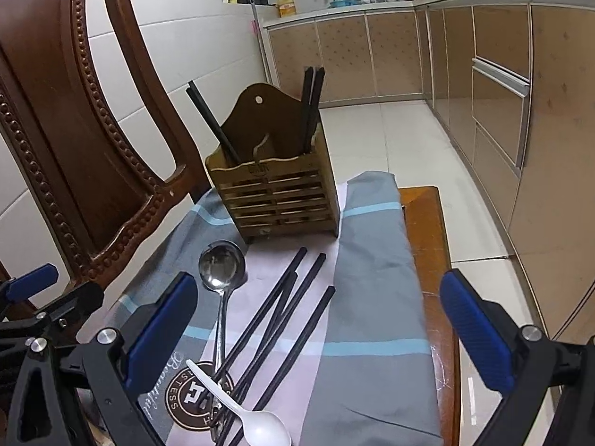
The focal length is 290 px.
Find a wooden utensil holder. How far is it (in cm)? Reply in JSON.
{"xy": [271, 196], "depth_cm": 35.4}
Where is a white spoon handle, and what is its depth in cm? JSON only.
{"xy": [224, 398], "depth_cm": 19.1}
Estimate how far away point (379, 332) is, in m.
0.24
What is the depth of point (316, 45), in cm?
201.9
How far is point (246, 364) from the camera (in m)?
0.24
